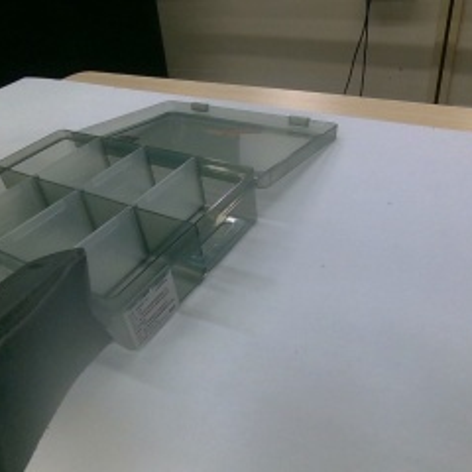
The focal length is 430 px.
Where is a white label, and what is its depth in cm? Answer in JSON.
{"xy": [154, 309], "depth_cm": 22.0}
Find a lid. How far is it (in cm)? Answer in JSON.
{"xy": [264, 142], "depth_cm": 38.1}
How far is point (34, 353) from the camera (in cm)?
7.0
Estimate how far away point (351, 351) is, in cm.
20.8
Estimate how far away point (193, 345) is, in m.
0.22
